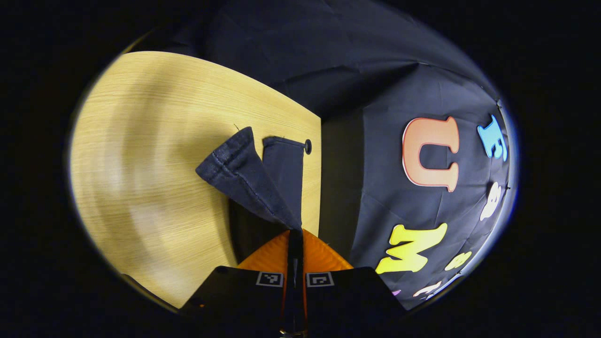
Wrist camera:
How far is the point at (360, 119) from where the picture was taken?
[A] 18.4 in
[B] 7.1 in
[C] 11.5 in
A
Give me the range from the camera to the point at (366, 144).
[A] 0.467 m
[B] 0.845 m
A
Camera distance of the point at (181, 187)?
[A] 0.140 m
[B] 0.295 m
A
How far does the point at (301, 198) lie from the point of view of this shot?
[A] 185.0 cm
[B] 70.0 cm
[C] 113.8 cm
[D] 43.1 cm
D
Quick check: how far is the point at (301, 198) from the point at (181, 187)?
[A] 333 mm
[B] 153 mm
A
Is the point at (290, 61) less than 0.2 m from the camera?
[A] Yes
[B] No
B
